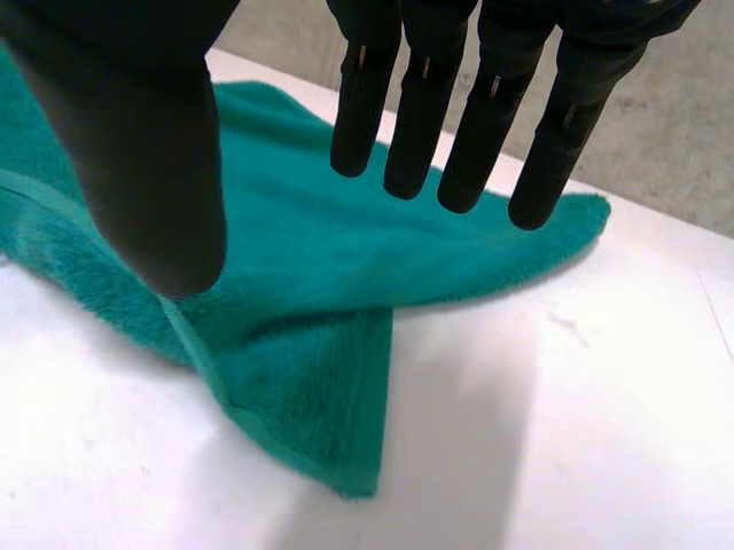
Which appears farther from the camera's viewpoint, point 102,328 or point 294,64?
point 294,64

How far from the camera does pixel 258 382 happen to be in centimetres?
18.5

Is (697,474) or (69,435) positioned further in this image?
(697,474)

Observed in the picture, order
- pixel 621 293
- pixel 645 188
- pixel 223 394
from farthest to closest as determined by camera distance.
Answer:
pixel 645 188, pixel 621 293, pixel 223 394

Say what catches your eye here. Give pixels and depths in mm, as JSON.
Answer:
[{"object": "towel", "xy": [311, 265], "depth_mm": 262}]

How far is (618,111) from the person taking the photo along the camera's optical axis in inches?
21.89

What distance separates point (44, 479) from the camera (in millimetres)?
138

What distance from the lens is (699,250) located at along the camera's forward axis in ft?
1.56

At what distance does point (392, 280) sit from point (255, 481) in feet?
0.47

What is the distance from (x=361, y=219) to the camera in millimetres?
322

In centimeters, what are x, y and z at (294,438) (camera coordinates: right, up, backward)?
(-2.6, -6.3, -16.9)

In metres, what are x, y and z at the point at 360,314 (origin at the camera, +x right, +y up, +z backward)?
(-0.001, -0.023, -0.236)

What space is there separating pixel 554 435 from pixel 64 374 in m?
0.21

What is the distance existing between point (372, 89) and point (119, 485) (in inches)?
5.96

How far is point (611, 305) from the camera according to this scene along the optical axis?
31.8cm

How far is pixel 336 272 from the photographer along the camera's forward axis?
0.26 m

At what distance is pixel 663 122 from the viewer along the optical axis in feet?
1.77

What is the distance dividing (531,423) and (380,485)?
8.4cm
